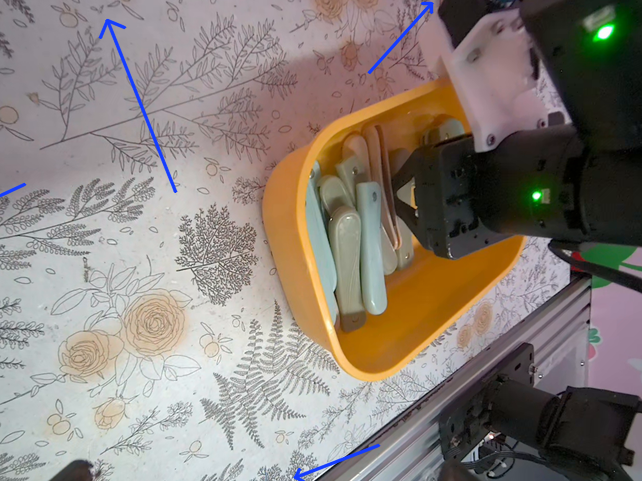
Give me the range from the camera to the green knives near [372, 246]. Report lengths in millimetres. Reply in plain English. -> The estimated depth of the green knives near [372, 246] from the camera is 264mm.
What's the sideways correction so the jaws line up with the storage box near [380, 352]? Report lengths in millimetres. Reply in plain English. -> The side-to-side move that centers the gripper on the storage box near [380, 352] is 81mm right.
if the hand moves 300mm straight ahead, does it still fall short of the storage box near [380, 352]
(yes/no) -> no
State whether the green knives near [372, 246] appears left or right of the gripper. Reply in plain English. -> From the hand's current position, the green knives near [372, 246] is to the right.
